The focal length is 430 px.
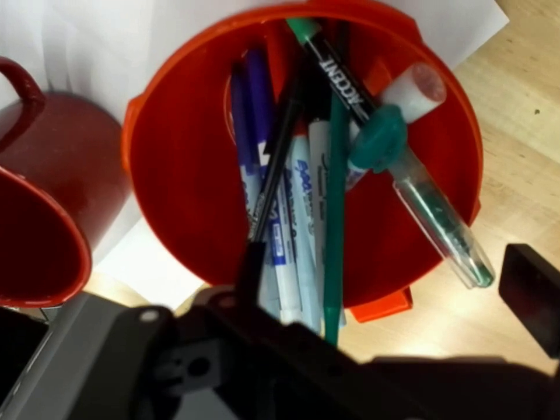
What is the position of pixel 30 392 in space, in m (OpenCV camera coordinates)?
(-0.554, 0.407, 0.991)

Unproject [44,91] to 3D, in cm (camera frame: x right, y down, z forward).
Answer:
(-13.0, -6.5, 24.6)

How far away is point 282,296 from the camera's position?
20.8 cm

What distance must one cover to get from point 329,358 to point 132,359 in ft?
0.137

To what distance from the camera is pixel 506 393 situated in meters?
0.082

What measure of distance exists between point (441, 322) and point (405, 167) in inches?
8.35

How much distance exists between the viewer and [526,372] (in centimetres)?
8.9

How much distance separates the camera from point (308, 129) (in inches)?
7.57

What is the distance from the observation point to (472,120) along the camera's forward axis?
0.466ft

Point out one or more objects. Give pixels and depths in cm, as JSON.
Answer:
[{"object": "mug", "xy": [77, 156], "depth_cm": 21.7}]

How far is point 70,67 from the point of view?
23.9 cm

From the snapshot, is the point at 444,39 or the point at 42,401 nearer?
the point at 444,39

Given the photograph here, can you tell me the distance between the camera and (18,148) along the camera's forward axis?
7.89 inches

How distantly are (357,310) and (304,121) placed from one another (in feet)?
0.338

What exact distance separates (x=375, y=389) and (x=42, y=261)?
22.0cm

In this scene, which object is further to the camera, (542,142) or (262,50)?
(542,142)

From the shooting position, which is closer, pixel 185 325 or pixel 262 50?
pixel 185 325

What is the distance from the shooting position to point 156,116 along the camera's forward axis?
179mm
